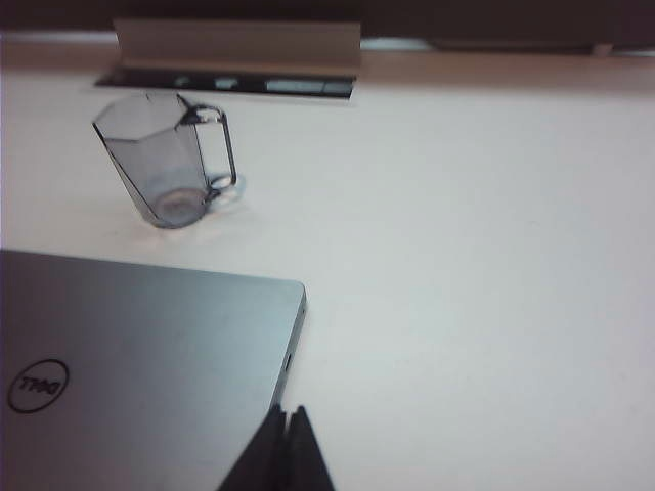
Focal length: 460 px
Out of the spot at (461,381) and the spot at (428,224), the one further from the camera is the spot at (428,224).
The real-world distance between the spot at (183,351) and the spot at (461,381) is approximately 19 cm.
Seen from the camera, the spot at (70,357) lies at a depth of 33 cm.
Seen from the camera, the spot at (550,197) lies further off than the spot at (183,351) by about 11 cm.
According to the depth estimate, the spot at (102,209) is 48 cm from the camera.
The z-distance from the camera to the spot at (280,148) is 53 cm.
